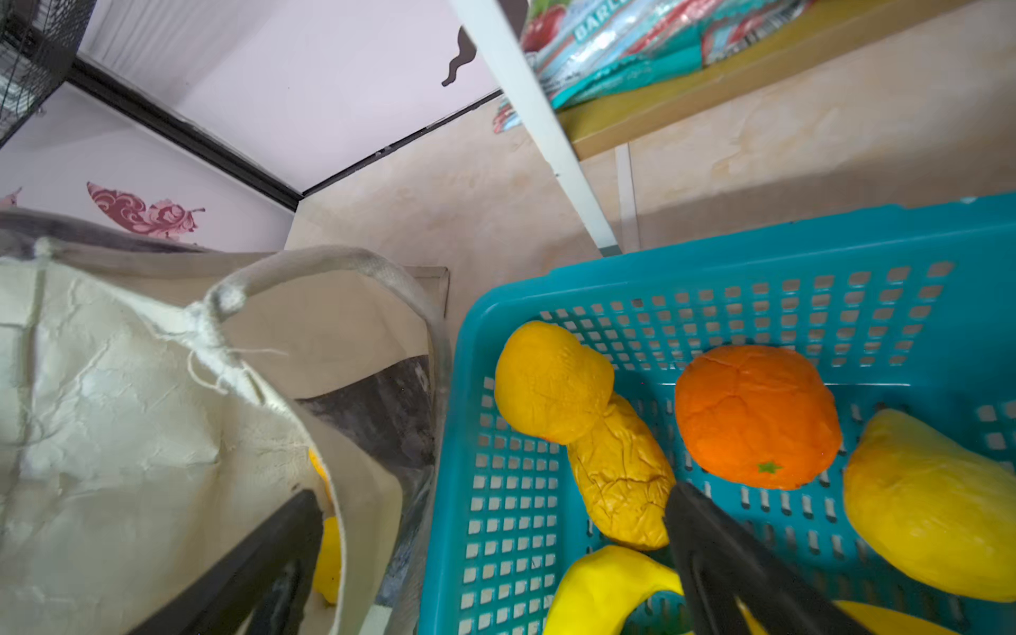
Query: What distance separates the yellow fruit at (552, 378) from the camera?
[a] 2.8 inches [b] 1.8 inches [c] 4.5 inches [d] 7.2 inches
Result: d
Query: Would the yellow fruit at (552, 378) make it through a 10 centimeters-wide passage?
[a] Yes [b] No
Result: a
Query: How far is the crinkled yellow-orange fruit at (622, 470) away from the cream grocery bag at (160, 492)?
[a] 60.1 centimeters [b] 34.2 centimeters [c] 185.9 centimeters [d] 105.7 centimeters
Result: b
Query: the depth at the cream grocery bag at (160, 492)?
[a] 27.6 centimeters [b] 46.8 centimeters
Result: a
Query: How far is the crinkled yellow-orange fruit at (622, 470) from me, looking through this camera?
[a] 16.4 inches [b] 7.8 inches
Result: b
